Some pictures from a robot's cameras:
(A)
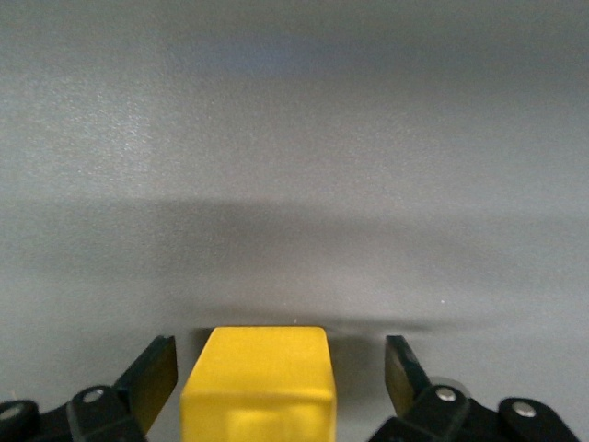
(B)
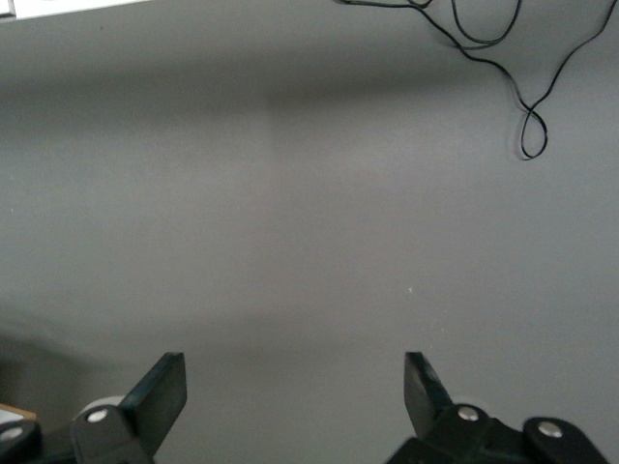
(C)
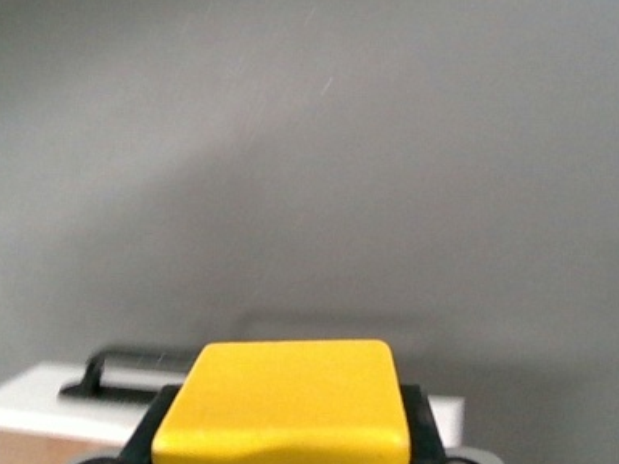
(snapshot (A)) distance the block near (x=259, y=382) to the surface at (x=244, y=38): 5.1 inches
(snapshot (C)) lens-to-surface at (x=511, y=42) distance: 17.7 inches
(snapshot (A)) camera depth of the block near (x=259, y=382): 4.5 inches
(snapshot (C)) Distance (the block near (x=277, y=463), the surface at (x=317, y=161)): 15.8 inches
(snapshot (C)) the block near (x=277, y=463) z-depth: 4.6 inches
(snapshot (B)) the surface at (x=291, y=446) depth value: 25.6 inches
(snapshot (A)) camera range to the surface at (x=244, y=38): 5.7 inches
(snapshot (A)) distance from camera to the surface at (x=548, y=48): 5.8 inches
